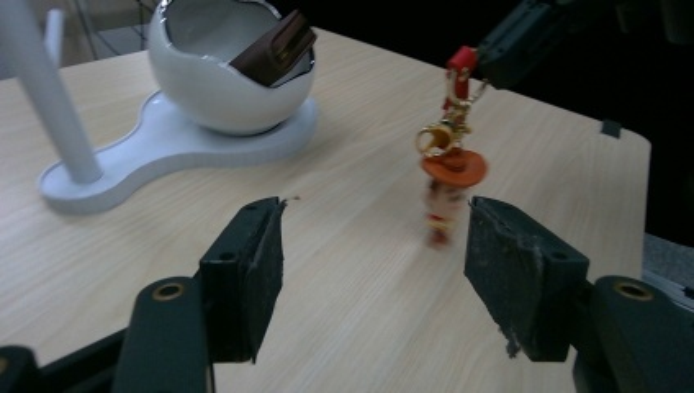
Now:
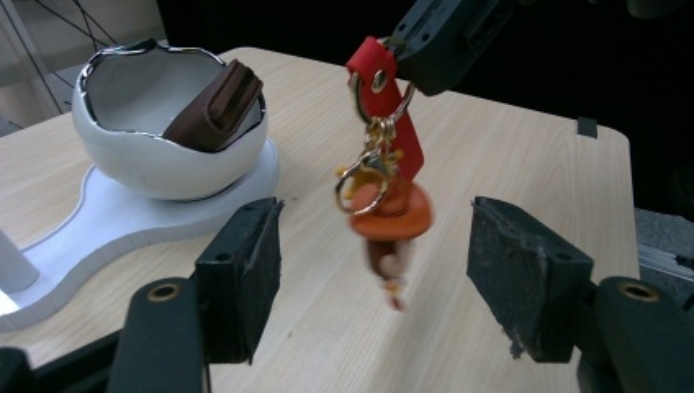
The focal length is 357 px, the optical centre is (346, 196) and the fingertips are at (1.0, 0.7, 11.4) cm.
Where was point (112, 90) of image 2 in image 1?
[181, 27]
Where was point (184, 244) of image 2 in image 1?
[226, 172]
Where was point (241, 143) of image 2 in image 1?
[292, 85]
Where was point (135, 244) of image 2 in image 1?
[184, 164]
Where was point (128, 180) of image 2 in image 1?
[186, 106]
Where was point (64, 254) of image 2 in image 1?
[125, 161]
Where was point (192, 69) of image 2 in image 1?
[251, 20]
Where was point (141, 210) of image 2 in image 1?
[193, 136]
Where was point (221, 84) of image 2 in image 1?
[284, 26]
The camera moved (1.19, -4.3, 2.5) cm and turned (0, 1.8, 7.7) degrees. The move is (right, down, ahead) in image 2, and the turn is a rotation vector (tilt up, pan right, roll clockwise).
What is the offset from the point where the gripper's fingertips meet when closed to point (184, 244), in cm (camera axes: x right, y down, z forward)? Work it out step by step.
In image 1: (226, 172)
Lens distortion: small
With the camera's turn undone = (226, 172) rotated by (0, -1.8, -7.7) degrees = (211, 189)
Disparity in y = 189 - 244 = -55 px
Pixels from centre = 189 - 196 = -7 px
Depth = (focal length * move down - pixels from centre * move ahead) / disparity = (357 * (-4.3) - (-7) * 2.5) / (-55) = (-1535.1 - (-17.5)) / (-55) = -1517.6 / (-55) = 27.6 cm
Right of the camera ≈ -12.7 cm
Down from the camera ≈ 3.7 cm
From the fingertips = (right, down, depth) - fingertips = (-12.7, 3.7, 27.6) - (1.0, 0.7, 11.4) = (-13.7, 3.0, 16.2) cm
Is that point where the fingertips would close? no
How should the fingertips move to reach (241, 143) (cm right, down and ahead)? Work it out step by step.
In image 1: (292, 85)
Lens distortion: small
With the camera's turn undone = (292, 85) rotated by (0, -1.8, -7.7) degrees = (266, 93)
Disparity in y = 93 - 143 = -50 px
Pixels from centre = 93 - 196 = -103 px
Depth = (focal length * move down - pixels from centre * move ahead) / disparity = (357 * (-4.3) - (-103) * 2.5) / (-50) = (-1535.1 - (-257.5)) / (-50) = -1277.6 / (-50) = 25.6 cm
Right of the camera = (x - centre x) * depth / focal length = (241 - 346) * 25.6 / 357 = -7.5 cm
Down from the camera = (y - centre y) * depth / focal length = (143 - 196) * 25.6 / 357 = -3.8 cm
From the fingertips = (right, down, depth) - fingertips = (-7.5, -3.8, 25.6) - (1.0, 0.7, 11.4) = (-8.5, -4.5, 14.2) cm
Is that point where the fingertips would close? no
